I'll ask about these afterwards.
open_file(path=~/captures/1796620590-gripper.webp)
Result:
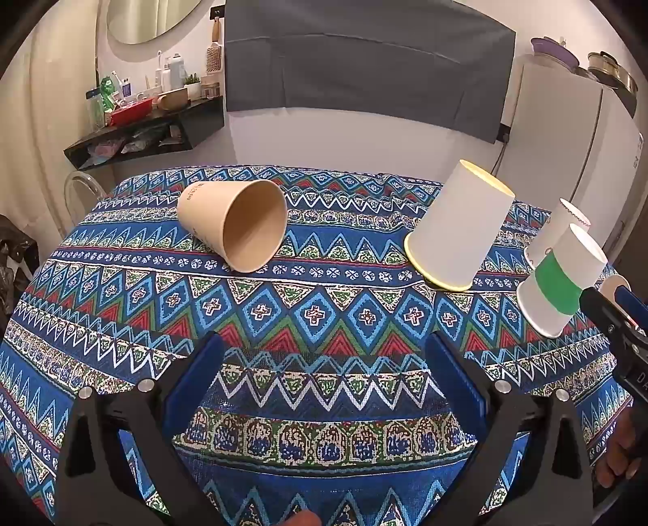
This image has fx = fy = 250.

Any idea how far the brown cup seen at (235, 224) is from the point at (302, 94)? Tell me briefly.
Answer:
roughly 79.9 cm
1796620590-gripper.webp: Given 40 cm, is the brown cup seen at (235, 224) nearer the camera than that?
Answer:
Yes
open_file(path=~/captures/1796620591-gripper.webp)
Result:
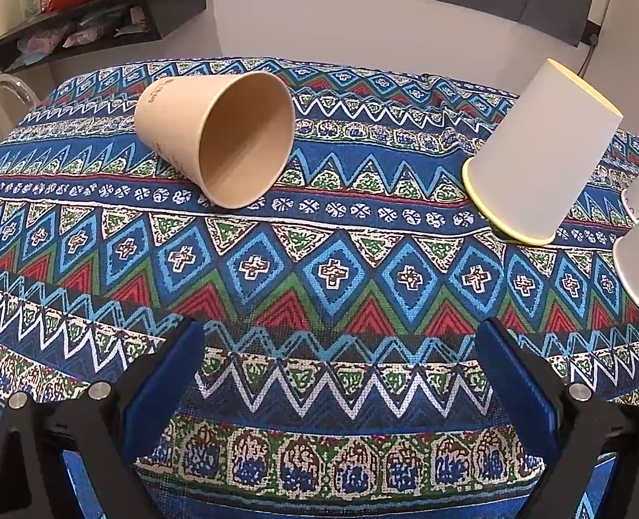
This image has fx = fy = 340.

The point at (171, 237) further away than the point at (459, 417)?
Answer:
Yes
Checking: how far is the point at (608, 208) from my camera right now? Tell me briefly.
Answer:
Close to 20.2 cm.
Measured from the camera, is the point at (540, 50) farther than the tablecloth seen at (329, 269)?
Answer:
Yes
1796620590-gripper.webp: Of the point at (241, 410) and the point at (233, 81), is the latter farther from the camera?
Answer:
Yes
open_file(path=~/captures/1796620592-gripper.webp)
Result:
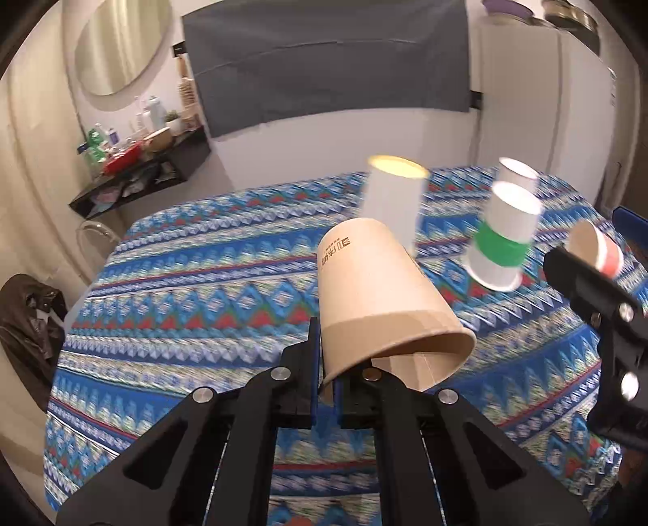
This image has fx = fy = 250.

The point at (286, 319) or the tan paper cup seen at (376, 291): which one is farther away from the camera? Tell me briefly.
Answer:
Looks like the point at (286, 319).
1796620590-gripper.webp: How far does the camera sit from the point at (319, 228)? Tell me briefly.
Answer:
23.9 cm from the camera.
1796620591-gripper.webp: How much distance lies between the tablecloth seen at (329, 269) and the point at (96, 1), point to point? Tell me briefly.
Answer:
roughly 82.1 cm
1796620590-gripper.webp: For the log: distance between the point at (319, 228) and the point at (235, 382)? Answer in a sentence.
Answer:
The distance is about 16.0 cm.
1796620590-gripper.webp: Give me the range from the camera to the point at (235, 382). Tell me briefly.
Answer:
12.6 cm.
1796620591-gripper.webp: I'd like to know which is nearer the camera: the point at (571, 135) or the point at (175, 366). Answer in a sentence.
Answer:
The point at (175, 366) is closer to the camera.
